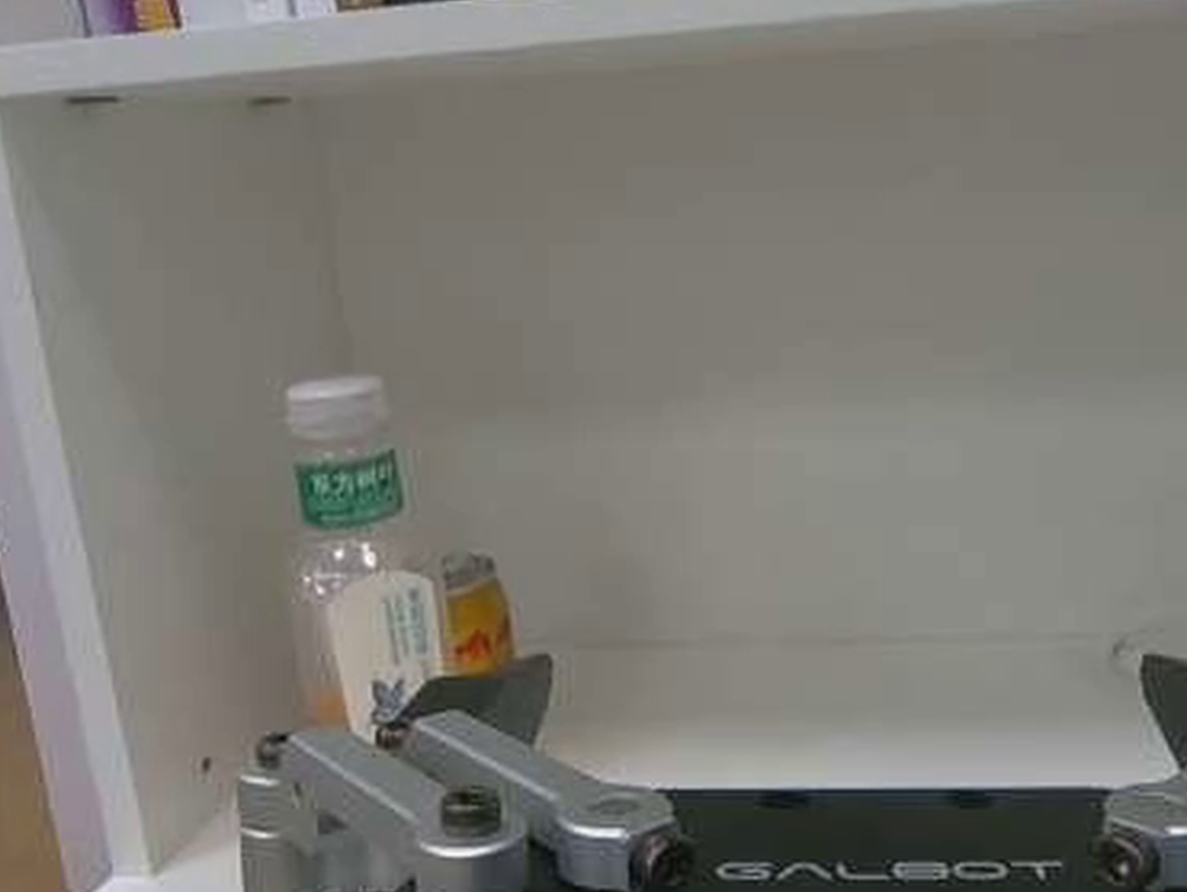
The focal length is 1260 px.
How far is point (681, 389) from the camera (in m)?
0.706
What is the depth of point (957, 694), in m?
0.653
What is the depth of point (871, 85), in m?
0.653
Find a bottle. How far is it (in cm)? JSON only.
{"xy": [370, 620], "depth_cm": 51.4}
